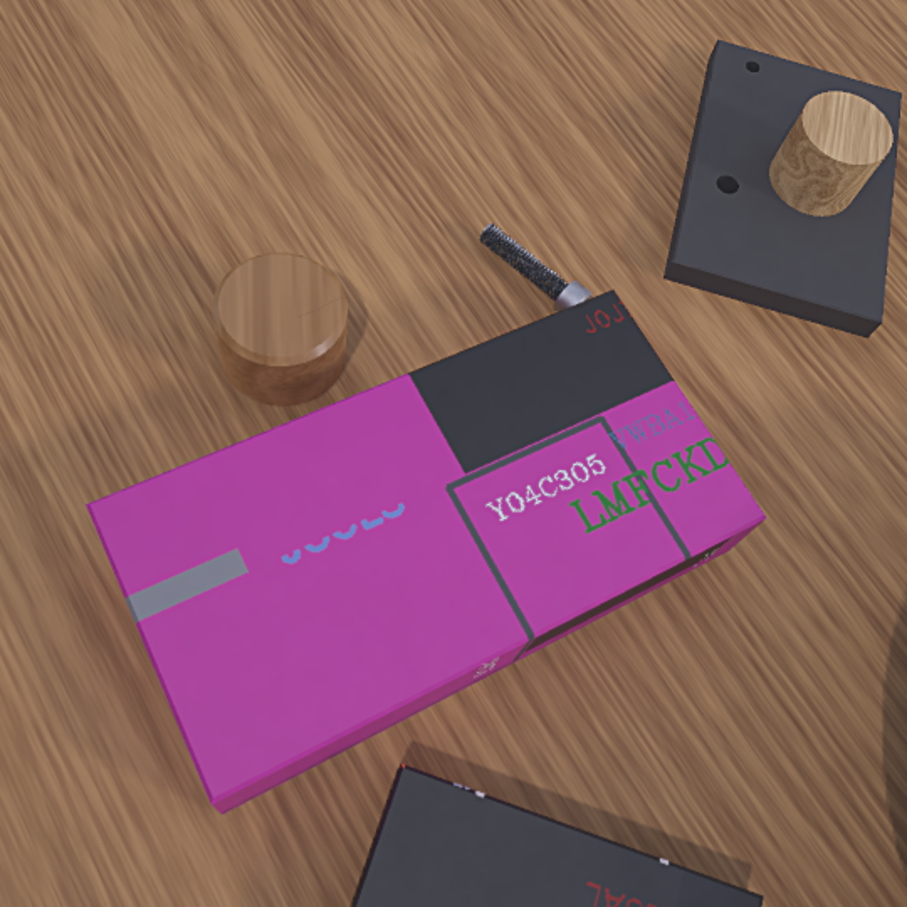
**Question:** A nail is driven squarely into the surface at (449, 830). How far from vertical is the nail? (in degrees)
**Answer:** approx. 0°

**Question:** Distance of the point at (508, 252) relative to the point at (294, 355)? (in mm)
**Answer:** approx. 68 millimeters

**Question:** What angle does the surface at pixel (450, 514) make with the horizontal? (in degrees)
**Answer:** approx. 0°

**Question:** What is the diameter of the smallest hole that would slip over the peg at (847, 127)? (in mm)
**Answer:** approx. 24 millimeters

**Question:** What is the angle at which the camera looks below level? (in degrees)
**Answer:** approx. 65°

